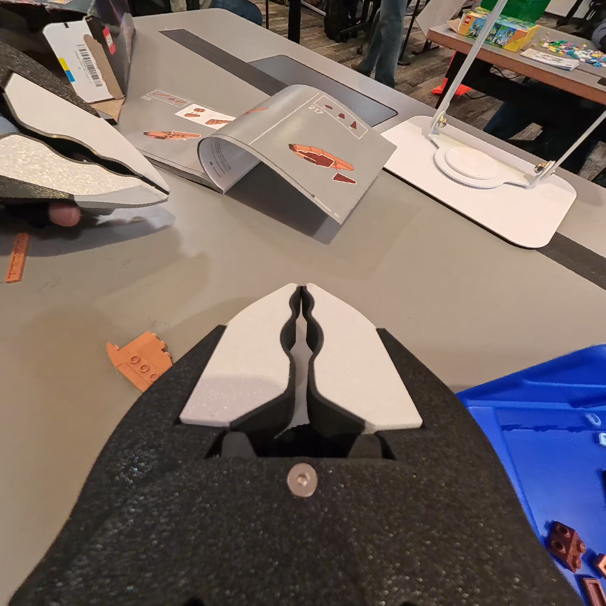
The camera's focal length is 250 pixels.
(1) please estimate depth for point x=378, y=58
(a) 201.3cm
(b) 137.4cm
Solution: (a) 201.3cm
(2) Depth of point x=575, y=241 from the viewer?
(a) 26.3cm
(b) 49.4cm
Solution: (a) 26.3cm
(3) Depth to point x=543, y=204, please.
(a) 28.5cm
(b) 13.9cm
Solution: (a) 28.5cm
(4) Would you say point x=331, y=214 sits under 8cm away from the camera?
(a) No
(b) Yes
Solution: (a) No
(5) Out of point x=47, y=424 and point x=448, y=364, which one is the farther away?
(a) point x=448, y=364
(b) point x=47, y=424
Solution: (a) point x=448, y=364
